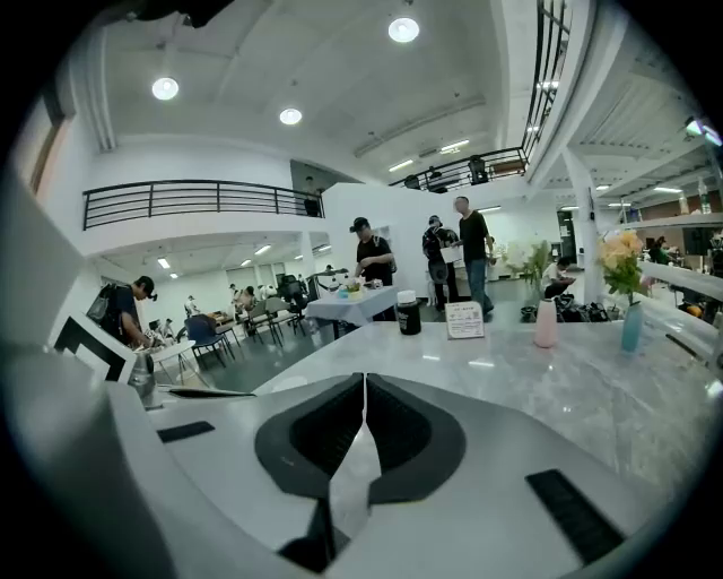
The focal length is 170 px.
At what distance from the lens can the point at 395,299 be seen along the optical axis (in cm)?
175.2

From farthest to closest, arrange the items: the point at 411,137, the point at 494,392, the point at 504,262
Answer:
the point at 411,137 → the point at 504,262 → the point at 494,392

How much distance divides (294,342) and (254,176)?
168.47 inches

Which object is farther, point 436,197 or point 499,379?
point 436,197

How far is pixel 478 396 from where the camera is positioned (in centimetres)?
26.6

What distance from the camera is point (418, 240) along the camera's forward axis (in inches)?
137.40

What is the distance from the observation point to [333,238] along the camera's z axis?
4771 mm

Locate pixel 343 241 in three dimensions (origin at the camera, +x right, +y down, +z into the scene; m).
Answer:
(-0.576, -1.396, 4.554)

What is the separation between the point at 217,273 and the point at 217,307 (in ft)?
3.37

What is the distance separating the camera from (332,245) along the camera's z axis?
4828 mm

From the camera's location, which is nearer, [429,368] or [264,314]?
[429,368]

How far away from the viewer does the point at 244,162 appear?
3.27 meters

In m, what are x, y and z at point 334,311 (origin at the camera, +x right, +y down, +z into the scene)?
(-0.263, 0.169, 1.474)

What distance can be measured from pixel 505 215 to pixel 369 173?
5.42 meters

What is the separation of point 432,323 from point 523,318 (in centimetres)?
238.1

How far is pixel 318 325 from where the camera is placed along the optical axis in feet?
5.89

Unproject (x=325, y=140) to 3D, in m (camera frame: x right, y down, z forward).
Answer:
(-1.362, -5.286, 4.726)

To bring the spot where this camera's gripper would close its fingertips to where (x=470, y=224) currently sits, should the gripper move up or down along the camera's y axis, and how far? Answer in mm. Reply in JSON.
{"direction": "up", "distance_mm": 989}

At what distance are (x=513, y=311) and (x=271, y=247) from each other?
608.9 cm

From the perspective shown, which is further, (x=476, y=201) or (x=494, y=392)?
(x=476, y=201)

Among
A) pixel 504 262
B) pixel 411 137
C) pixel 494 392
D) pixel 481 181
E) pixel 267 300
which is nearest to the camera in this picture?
pixel 494 392

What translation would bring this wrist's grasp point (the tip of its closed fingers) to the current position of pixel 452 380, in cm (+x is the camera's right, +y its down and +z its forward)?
(20.3, 14.5, 22.7)

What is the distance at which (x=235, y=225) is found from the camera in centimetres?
311.7

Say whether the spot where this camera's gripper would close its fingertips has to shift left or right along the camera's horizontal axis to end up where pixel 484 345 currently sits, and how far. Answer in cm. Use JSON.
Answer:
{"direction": "right", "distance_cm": 35.7}

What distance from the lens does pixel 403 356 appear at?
480mm

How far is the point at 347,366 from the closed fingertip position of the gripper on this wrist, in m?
0.41

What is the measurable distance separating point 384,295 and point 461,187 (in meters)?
4.79
